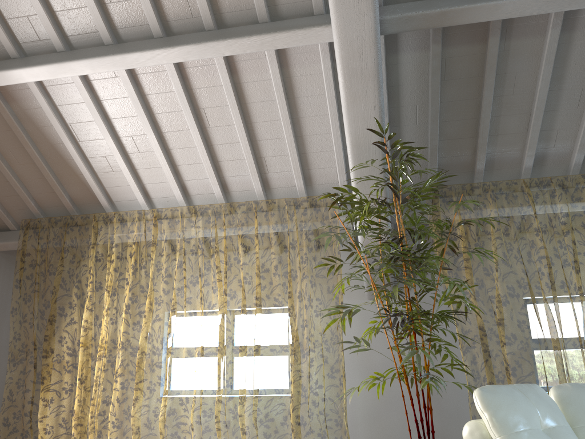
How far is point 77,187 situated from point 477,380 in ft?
25.7

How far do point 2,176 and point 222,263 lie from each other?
8047 mm

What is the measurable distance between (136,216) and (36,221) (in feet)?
13.3

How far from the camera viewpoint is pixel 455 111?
4.38 m

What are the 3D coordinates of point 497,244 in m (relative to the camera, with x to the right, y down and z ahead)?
(4.15, 0.51, 10.23)

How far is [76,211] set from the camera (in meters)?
5.58

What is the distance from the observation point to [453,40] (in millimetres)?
3926

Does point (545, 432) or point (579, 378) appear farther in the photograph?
point (579, 378)

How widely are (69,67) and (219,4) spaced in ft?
4.26

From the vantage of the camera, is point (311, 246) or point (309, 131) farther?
point (311, 246)

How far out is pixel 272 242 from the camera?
39.1 feet

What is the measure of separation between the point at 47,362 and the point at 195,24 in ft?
70.6

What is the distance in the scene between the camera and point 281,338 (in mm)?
12188

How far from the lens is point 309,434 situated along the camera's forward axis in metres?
10.8

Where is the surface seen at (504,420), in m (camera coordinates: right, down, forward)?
(0.87, 0.82, 2.07)

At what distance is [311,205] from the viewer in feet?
41.1

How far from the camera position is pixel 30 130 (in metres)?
4.87

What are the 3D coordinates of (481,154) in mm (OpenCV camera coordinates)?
(1722, -591, 4619)

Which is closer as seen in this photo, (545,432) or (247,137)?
(545,432)

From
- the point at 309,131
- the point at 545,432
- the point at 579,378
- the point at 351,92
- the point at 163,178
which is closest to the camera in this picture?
the point at 545,432

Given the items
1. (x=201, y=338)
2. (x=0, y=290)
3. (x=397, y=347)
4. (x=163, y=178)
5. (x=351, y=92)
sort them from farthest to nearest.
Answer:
(x=201, y=338) > (x=0, y=290) > (x=163, y=178) > (x=351, y=92) > (x=397, y=347)

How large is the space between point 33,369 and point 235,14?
13.7 m

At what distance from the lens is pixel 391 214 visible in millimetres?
3607
